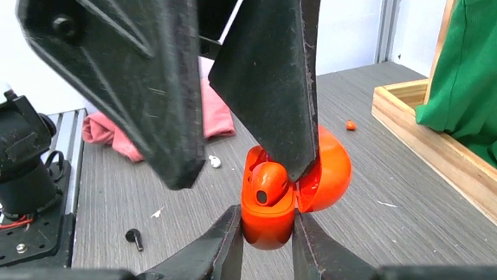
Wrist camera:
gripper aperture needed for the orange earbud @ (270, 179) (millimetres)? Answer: The orange earbud @ (270, 179) has a width of 13 mm.
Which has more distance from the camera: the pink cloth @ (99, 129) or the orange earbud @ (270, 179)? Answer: Checking the orange earbud @ (270, 179) against the pink cloth @ (99, 129), the farther from the camera turns out to be the pink cloth.
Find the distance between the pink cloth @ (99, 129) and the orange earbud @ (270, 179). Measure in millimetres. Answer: The real-world distance between the pink cloth @ (99, 129) and the orange earbud @ (270, 179) is approximately 520 mm.
